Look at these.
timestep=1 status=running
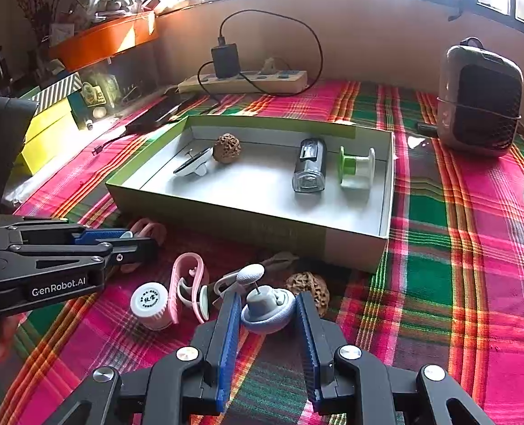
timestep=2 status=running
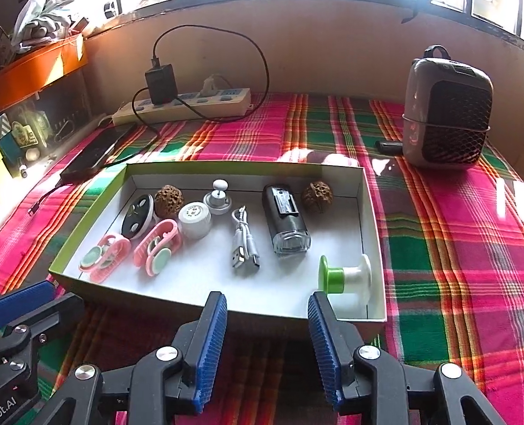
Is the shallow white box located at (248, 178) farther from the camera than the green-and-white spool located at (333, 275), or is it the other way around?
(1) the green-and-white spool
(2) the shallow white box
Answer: 2
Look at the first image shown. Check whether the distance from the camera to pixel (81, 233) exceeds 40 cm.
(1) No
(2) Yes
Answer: 1
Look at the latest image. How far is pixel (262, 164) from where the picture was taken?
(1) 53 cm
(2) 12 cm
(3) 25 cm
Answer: 3
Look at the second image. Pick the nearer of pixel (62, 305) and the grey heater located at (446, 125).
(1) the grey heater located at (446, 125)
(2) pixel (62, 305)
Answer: 2
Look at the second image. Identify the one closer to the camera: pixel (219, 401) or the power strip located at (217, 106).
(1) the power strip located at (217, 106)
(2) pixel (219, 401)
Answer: 2
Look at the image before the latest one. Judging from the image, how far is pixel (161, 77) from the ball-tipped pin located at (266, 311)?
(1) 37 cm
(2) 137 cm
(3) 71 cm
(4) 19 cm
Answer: 3
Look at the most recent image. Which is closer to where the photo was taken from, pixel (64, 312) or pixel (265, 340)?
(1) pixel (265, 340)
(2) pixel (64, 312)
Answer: 2
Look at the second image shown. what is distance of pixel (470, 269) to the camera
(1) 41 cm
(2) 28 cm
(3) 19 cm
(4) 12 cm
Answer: 3
